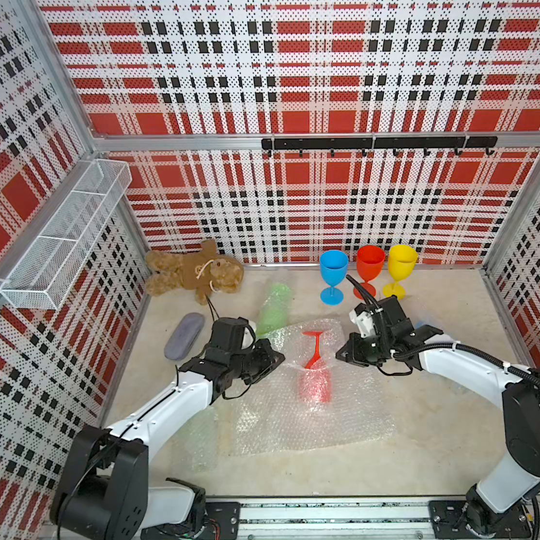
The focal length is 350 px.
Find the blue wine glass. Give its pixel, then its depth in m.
(331, 296), 1.146 m
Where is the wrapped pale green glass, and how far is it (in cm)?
(200, 437), 78.7 cm
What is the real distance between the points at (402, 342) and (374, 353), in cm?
10.9
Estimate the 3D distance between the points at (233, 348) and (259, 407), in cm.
24.6
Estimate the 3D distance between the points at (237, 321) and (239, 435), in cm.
30.2
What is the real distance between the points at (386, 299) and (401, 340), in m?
0.103
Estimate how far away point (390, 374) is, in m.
0.758
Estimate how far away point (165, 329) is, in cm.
107.5
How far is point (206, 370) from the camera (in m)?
0.628
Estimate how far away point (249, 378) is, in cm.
75.4
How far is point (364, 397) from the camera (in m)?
0.896
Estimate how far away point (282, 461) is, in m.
0.830
